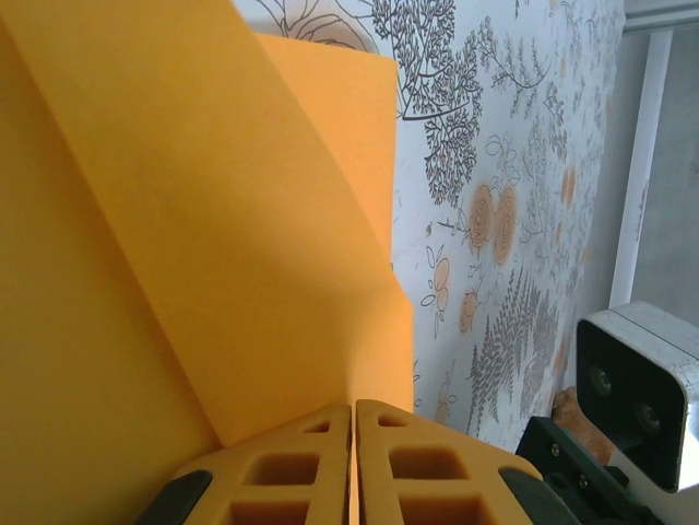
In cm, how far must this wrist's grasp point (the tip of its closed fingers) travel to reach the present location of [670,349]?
9.1

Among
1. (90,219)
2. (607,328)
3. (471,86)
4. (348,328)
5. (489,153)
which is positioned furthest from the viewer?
(489,153)

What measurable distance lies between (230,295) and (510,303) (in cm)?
21.5

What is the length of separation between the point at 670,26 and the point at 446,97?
68.0 cm

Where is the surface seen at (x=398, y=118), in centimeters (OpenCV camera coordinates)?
(1.4, -3.7, 11.1)

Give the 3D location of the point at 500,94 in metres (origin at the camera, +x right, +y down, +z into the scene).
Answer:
(0.065, -0.070, 0.178)

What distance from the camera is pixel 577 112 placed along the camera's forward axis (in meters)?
0.35

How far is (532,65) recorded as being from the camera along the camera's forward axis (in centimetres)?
21.5

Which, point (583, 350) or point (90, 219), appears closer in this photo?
point (90, 219)

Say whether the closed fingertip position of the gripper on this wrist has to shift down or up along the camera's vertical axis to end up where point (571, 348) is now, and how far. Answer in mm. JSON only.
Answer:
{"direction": "down", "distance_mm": 84}

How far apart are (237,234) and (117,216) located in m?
0.02

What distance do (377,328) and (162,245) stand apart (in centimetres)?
5.6

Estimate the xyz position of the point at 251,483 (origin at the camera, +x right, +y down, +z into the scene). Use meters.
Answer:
(-0.014, 0.033, 0.065)

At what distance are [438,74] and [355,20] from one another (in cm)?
4.5

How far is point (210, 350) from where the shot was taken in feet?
0.22

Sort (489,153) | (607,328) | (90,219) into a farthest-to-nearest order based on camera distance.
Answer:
(489,153)
(607,328)
(90,219)

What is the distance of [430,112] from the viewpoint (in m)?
0.13

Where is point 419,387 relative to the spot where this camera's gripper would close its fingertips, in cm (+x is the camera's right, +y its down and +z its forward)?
(2.4, 0.8, 5.5)

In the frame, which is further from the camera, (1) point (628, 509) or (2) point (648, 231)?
(2) point (648, 231)

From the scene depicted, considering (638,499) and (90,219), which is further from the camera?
(638,499)

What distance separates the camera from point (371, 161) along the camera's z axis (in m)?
0.10

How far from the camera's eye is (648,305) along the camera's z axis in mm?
136

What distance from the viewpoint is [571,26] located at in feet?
0.93

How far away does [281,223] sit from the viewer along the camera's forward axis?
0.07 metres

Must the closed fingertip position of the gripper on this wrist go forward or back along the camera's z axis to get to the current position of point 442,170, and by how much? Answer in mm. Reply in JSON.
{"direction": "forward", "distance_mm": 45}

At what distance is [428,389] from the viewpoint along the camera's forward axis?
0.16 meters
